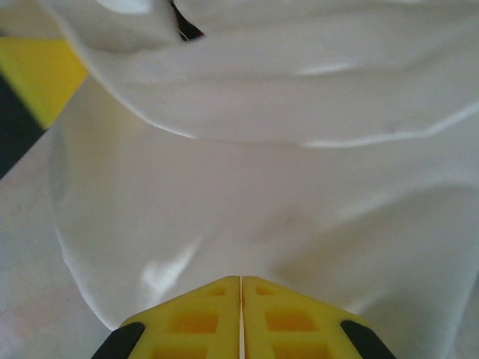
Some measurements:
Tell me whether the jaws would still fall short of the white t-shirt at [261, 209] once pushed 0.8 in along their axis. Yes.
